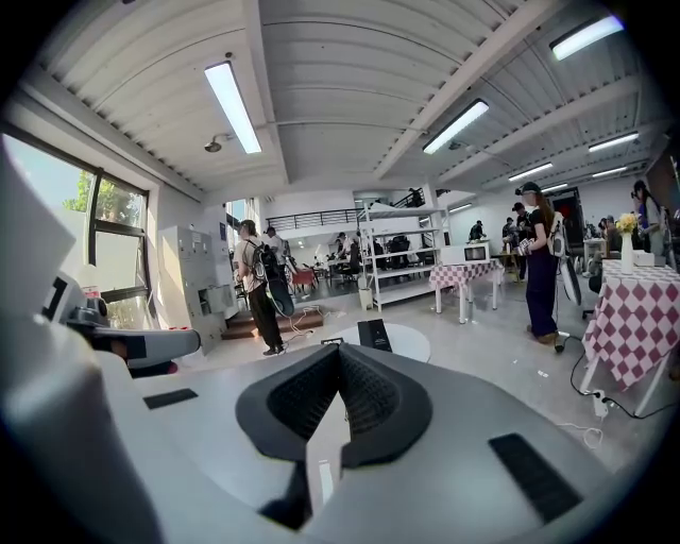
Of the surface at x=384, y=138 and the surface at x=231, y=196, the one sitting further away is the surface at x=231, y=196.
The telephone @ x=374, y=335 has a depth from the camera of 0.6 metres.
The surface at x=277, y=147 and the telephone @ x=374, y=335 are 2.4 metres apart.
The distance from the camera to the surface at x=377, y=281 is 2.8 metres.
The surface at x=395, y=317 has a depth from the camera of 2.5 metres.
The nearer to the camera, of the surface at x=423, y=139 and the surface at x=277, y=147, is the surface at x=277, y=147.
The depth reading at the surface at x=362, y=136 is 2.0 metres.
